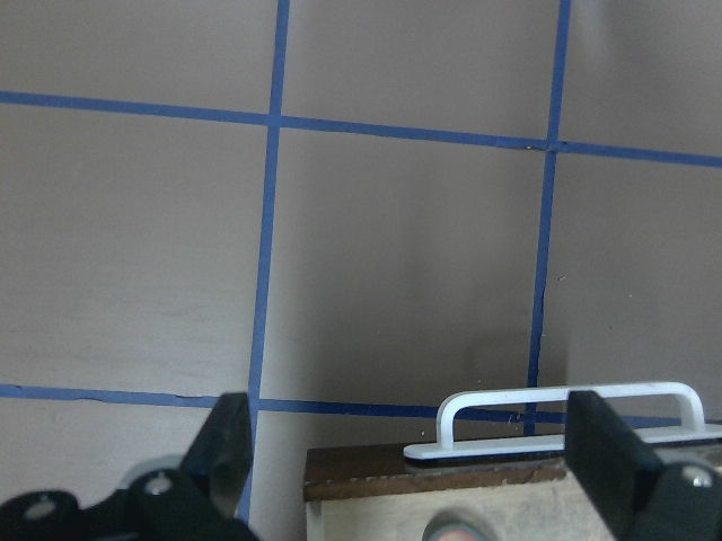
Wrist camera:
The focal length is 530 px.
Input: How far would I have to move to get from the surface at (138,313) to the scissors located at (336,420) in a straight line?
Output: No scissors in this image
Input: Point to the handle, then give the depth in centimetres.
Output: (530,396), 31.4 centimetres
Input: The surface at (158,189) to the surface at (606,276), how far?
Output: Around 38.9 centimetres
